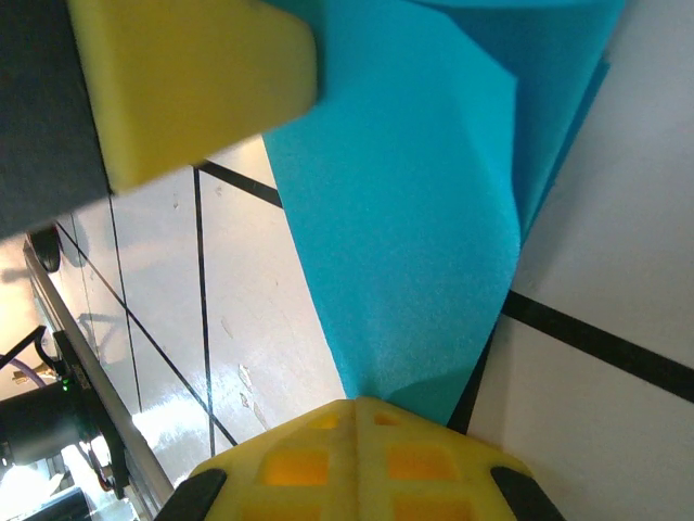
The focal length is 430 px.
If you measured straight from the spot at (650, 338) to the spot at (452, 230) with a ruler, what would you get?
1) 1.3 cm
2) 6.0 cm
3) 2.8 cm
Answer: 3
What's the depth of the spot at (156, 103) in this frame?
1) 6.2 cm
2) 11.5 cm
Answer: 1
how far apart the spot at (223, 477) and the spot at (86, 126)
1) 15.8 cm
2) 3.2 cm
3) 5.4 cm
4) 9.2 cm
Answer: 3
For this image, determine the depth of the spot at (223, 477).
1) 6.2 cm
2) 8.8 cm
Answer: 1
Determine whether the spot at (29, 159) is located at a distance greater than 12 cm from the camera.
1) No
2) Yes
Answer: 1
